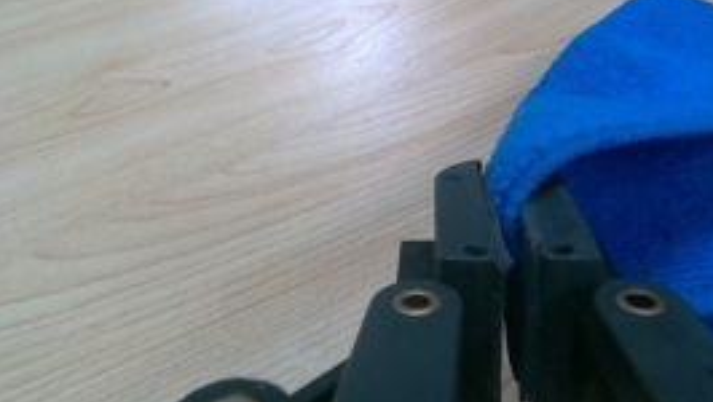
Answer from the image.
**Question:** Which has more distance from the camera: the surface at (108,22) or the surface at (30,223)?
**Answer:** The surface at (108,22)

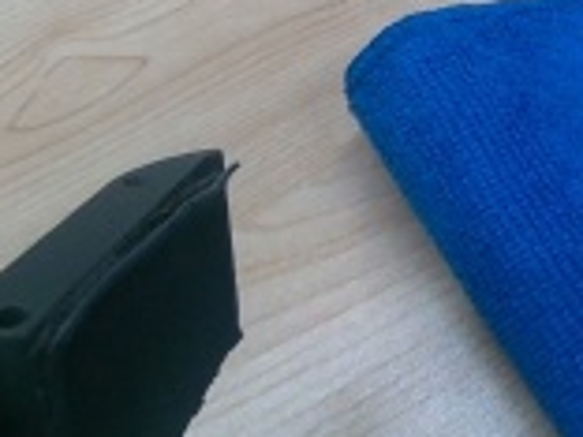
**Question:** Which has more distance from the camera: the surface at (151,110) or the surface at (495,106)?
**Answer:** The surface at (151,110)

